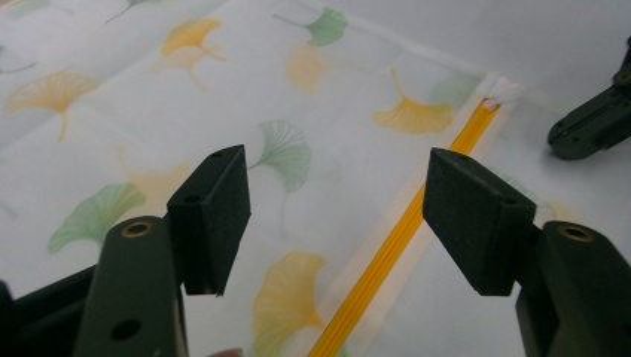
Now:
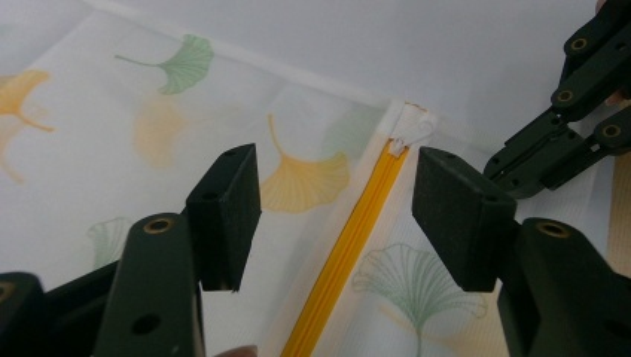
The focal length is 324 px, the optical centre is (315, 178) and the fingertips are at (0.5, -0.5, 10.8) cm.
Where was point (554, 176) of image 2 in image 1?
[608, 137]
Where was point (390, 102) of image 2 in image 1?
[487, 73]
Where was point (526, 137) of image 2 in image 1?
[588, 107]
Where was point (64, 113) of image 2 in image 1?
[234, 50]
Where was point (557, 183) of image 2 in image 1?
[610, 143]
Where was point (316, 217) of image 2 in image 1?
[427, 140]
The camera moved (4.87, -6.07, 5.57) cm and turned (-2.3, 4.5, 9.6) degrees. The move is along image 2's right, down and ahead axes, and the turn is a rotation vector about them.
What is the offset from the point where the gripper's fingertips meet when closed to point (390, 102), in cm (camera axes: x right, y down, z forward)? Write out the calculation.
In image 1: (487, 73)
Lens distortion: small
Without the rotation = (487, 73) rotated by (2.3, -4.5, -9.6) degrees = (438, 38)
Disparity in y = 38 − 102 = -64 px
Pixels from centre = 38 − 178 = -140 px
Depth = (focal length × move down − pixels from centre × move ahead) / disparity = (324 × (-6.07) − (-140) × 5.57) / (-64) = (-1966.68 − (-779.8)) / (-64) = -1186.88 / (-64) = 18.5 cm
Right of the camera = (x − centre x) × depth / focal length = (390 − 315) × 18.5 / 324 = 4.3 cm
Down from the camera = (y − centre y) × depth / focal length = (102 − 178) × 18.5 / 324 = -4.3 cm
From the fingertips = (right, down, depth) − fingertips = (4.3, -4.3, 18.5) − (0.5, -0.5, 10.8) = (3.8, -3.8, 7.7) cm
Between the fingers? no
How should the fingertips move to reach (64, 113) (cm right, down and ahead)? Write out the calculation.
In image 1: (234, 50)
Lens distortion: small
Without the rotation = (234, 50) rotated by (2.3, -4.5, -9.6) degrees = (182, 49)
Disparity in x = 182 − 64 = 118 px
Pixels from centre = 182 − 315 = -133 px
Depth = (focal length × move right − pixels from centre × move ahead) / disparity = (324 × 4.87 − (-133) × 5.57) / 118 = (1577.88 − (-740.81)) / 118 = 2318.69 / 118 = 19.6 cm
Right of the camera = (x − centre x) × depth / focal length = (64 − 315) × 19.6 / 324 = -15.2 cm
Down from the camera = (y − centre y) × depth / focal length = (113 − 178) × 19.6 / 324 = -3.9 cm
From the fingertips = (right, down, depth) − fingertips = (-15.2, -3.9, 19.6) − (0.5, -0.5, 10.8) = (-15.7, -3.4, 8.8) cm
Between the fingers? no
